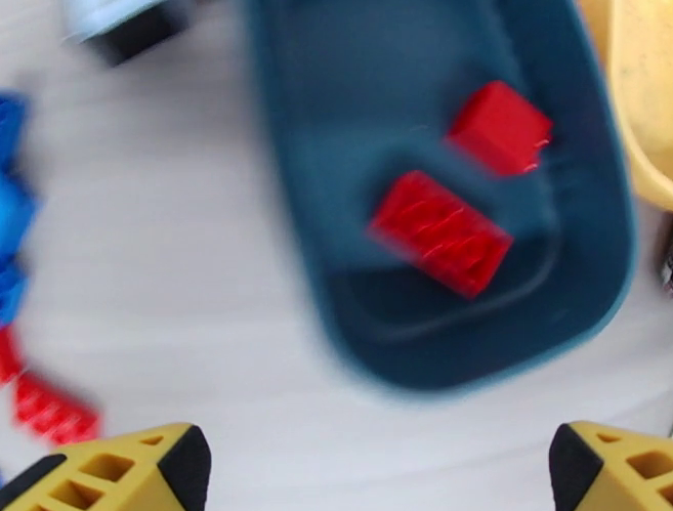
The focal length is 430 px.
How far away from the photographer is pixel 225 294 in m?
0.22

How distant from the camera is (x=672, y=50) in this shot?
9.41 inches

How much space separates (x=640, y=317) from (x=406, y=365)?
0.656ft

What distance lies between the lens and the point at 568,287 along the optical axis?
20.9 cm

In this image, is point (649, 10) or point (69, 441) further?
point (649, 10)

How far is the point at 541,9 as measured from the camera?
0.18 m

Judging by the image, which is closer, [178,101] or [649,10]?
[178,101]

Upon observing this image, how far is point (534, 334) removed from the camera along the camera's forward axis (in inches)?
7.58

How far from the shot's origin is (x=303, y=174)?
0.21 metres

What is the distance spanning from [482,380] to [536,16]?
0.628 ft

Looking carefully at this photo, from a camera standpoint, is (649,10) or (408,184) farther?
(649,10)

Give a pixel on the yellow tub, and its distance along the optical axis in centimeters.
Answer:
(660, 82), 24.0 centimeters

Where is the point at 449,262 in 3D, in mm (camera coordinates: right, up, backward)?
(56, -4, -209)

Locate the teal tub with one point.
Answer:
(281,153)

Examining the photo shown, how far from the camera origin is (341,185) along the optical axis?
219 millimetres

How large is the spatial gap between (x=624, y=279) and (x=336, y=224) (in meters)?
0.15

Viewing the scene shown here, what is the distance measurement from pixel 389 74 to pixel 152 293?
17.4cm

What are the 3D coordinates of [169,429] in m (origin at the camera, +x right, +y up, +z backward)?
(-0.038, -0.039, -0.085)

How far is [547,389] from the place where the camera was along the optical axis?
0.811 feet
